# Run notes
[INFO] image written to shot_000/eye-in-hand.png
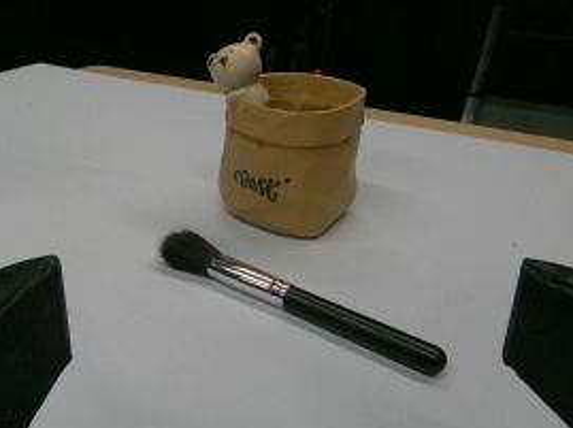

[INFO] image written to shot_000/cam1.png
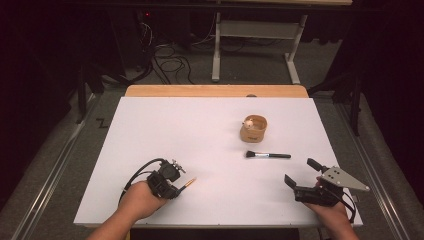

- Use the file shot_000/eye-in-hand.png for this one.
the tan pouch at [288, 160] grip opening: 74 mm
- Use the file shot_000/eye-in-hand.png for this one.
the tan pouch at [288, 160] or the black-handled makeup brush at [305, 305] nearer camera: the black-handled makeup brush
